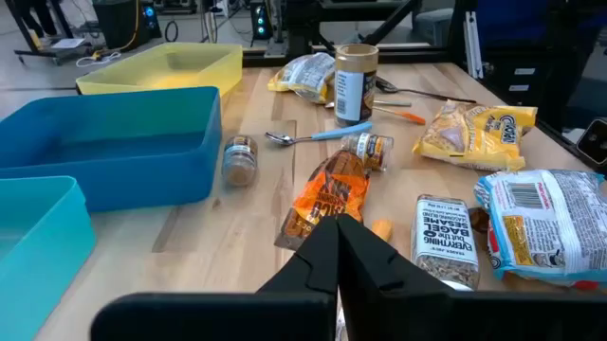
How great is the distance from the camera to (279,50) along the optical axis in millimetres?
749

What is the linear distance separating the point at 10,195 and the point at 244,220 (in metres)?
0.208

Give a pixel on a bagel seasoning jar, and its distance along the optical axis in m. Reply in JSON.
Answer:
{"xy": [443, 241], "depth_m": 0.233}

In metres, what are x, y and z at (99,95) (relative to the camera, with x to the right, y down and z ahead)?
(-0.287, -0.108, 0.421)

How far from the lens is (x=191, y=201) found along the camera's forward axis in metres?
0.337

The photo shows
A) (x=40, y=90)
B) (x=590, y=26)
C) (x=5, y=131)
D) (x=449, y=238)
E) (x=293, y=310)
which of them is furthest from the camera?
(x=40, y=90)

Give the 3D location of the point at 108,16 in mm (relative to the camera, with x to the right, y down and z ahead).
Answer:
(-2543, -2020, 3904)

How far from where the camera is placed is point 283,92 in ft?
1.948

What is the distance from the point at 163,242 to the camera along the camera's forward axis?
29.4 centimetres

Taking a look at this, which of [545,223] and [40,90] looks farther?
[40,90]

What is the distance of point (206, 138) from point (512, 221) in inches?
11.54

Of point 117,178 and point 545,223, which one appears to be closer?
point 545,223

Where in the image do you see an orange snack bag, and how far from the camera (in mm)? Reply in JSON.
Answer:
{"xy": [326, 193], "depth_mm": 315}

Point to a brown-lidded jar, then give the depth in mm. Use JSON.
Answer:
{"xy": [356, 80], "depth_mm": 423}

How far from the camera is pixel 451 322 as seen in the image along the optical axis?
0.118ft

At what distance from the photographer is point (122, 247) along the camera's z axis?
289 mm

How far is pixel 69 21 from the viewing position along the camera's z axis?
4.174m

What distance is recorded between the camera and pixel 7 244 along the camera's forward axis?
0.293 m

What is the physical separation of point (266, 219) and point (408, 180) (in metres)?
0.171

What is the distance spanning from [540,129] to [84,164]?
0.583 m
